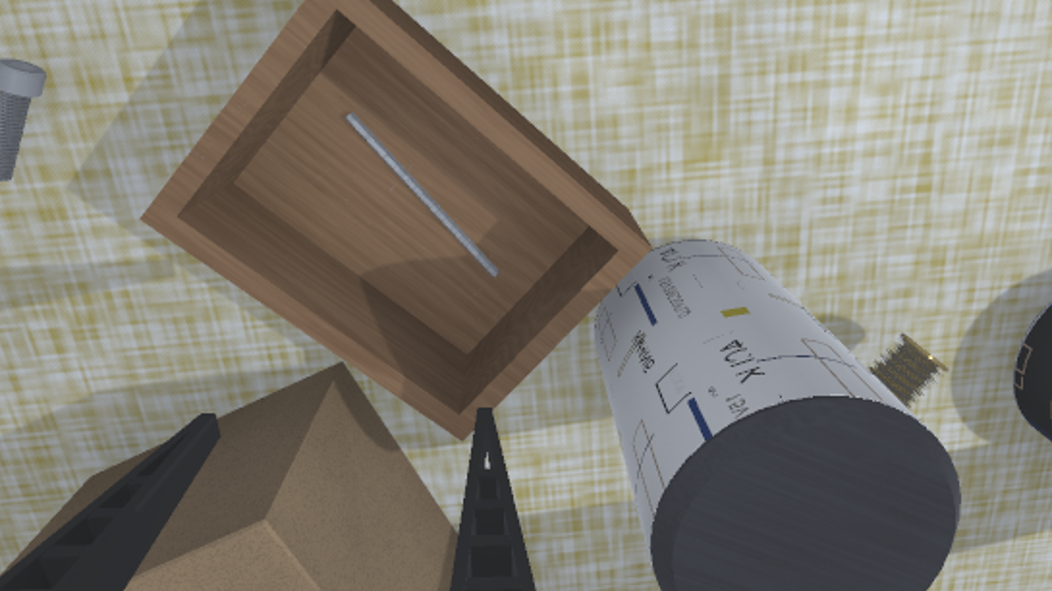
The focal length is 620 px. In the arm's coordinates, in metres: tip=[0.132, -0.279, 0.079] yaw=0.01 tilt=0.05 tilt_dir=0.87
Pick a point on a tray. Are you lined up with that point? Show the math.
Tray: pixel (369, 234)
Spot straight below the gripper: (418, 248)
Offset right in the image ≈ -0.017 m
Offset up in the image ≈ 0.006 m
Image right, in the arm's axes = (cos(yaw), sin(yaw)) = (cos(0.01), sin(0.01)) = (1.000, 0.010)
Image up, in the arm's axes = (-sin(yaw), cos(yaw)) = (-0.010, 1.000)
Move = offset right × image right + offset up × image up = -0.017 × (1.000, 0.010) + 0.006 × (-0.010, 1.000) = (-0.017, 0.006) m
New position = tip + move = (0.132, -0.279) + (-0.017, 0.006) = (0.115, -0.273) m
Distance to move = √((-0.017)² + 0.006²) = 0.018 m
Lined up (within 0.02 m)? 0.018 < 0.02, so yes
